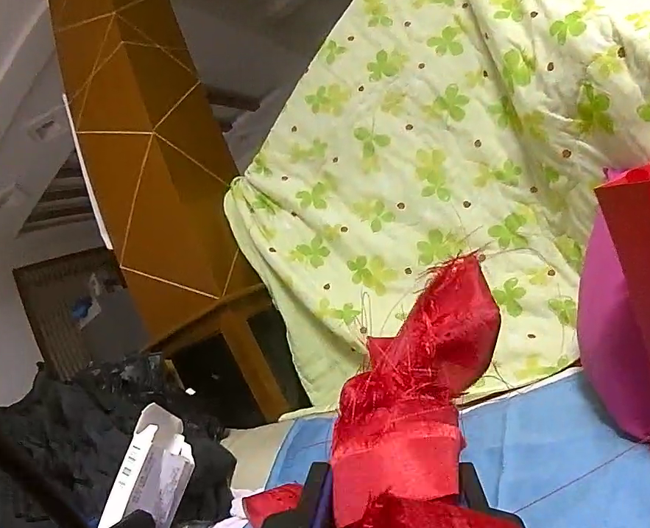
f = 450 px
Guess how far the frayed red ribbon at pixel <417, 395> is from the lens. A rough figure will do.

I'd say 0.1 metres.

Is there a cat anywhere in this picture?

No, there is no cat in view.

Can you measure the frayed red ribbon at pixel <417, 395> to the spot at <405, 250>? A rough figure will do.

My estimate is 1.1 metres.

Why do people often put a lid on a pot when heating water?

A lid keeps heat in, so the water boils sooner.

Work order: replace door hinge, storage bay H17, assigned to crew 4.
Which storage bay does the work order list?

Bay H17

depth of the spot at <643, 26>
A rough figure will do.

0.5 metres.

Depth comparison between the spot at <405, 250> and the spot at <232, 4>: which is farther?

The farther one is the spot at <232, 4>.

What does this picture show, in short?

It shows a tilted view of an indoor space with assorted fabrics, a small open carton and a brown panel marked with lines.

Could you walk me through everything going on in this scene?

A bundle of frayed, shiny red fabric sits at the dark gripper in the foreground, over a blue surface. Behind it hangs a pale green cloth printed with clovers, with something pink and red at the right edge. On the left are a brown panel with light geometric lines, a heap of black material and an open white box.

